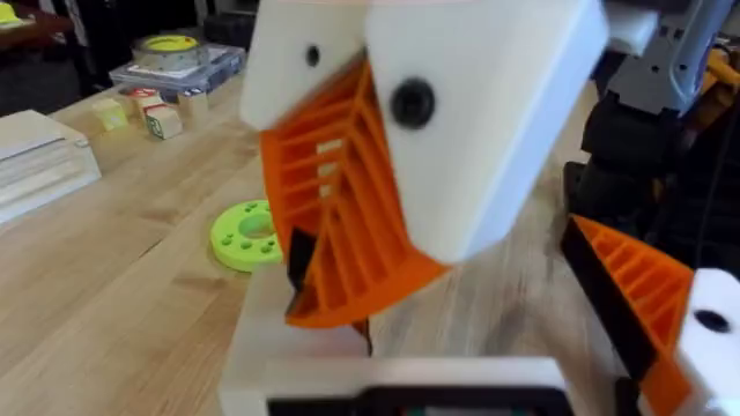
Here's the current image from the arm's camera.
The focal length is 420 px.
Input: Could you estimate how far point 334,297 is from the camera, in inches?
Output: Approximately 5.3 inches.
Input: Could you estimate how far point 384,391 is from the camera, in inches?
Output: Approximately 3.7 inches.
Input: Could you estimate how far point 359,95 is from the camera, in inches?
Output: Approximately 4.7 inches.
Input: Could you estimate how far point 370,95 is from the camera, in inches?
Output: Approximately 4.7 inches.
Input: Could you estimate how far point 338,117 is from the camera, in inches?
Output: Approximately 5.4 inches.
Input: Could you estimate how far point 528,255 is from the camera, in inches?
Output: Approximately 16.6 inches.
